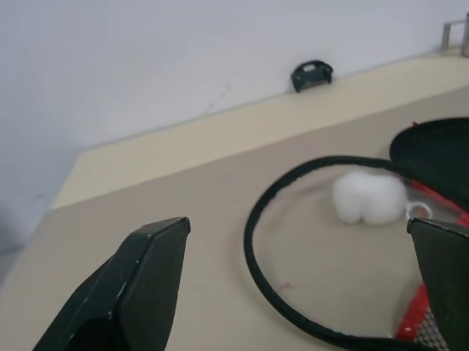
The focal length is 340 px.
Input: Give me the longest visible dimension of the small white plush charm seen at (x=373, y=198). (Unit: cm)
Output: Maybe 6.5 cm.
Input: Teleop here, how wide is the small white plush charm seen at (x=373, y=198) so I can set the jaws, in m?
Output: About 0.045 m across.
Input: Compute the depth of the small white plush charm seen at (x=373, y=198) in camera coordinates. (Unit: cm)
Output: The camera is 29.4 cm from the small white plush charm seen at (x=373, y=198).
